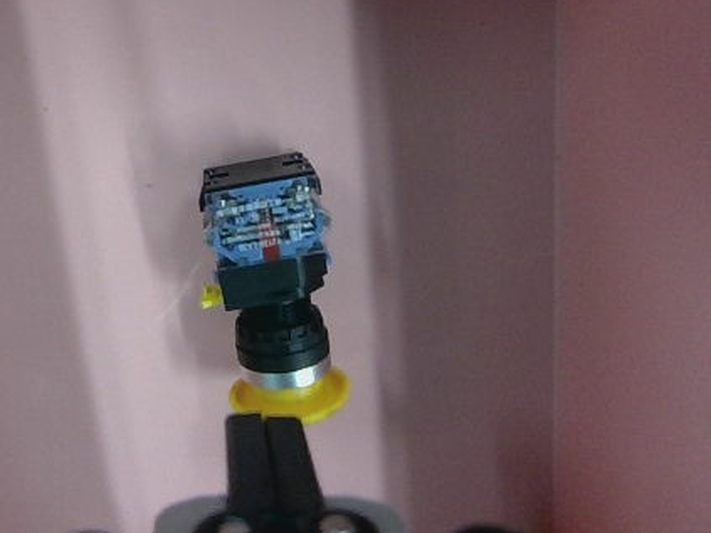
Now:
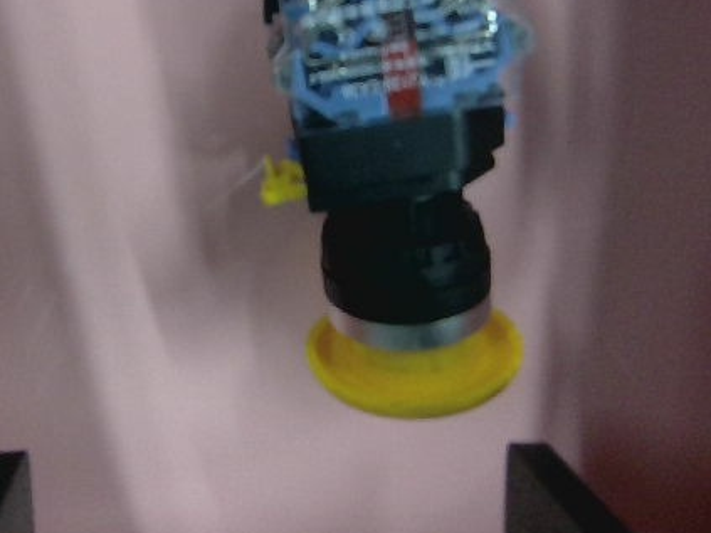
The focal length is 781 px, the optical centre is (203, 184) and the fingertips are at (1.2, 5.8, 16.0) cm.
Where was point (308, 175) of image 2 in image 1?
[224, 291]
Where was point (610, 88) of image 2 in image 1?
[395, 237]
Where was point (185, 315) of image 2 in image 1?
[155, 370]
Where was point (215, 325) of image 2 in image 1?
[175, 375]
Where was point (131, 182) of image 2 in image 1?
[124, 293]
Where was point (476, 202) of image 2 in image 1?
[318, 303]
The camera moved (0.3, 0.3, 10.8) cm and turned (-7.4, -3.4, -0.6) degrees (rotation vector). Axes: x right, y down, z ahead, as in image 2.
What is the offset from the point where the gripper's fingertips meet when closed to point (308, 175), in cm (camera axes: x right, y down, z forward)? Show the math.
Same point in image 1: (224, 291)
Lens distortion: small, but the shift is too small to rely on once the turn is undone
Estimated depth ≈ 11.6 cm
Right of the camera = (x - centre x) · depth / focal length = (308 - 203) · 11.6 / 781 = 1.6 cm
Down from the camera = (y - centre y) · depth / focal length = (175 - 184) · 11.6 / 781 = -0.1 cm
From the fingertips = (right, down, depth) - fingertips = (1.6, -0.1, 11.6) - (1.2, 5.8, 16.0) = (0.4, -5.9, -4.4) cm
Would the fingertips close on that exact spot? no
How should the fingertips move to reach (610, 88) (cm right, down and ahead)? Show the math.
Same point in image 1: (395, 237)
Lens distortion: small
Without the rotation = (395, 237) rotated by (7.4, 3.4, 0.6) degrees = (445, 138)
Shift in x = 445 - 610 = -165 px
Pixels from centre = 445 - 203 = 242 px
Depth = (focal length · move right - pixels from centre · move ahead) / shift = (781 · 0.3 - 242 · 10.8) / (-165) = (234.3 - 2613.6) / (-165) = -2379.3 / (-165) = 14.4 cm
Right of the camera = (x - centre x) · depth / focal length = (610 - 203) · 14.4 / 781 = 7.5 cm
Down from the camera = (y - centre y) · depth / focal length = (88 - 184) · 14.4 / 781 = -1.8 cm
From the fingertips = (right, down, depth) - fingertips = (7.5, -1.8, 14.4) - (1.2, 5.8, 16.0) = (6.3, -7.6, -1.6) cm
Would the fingertips close on that exact spot? no
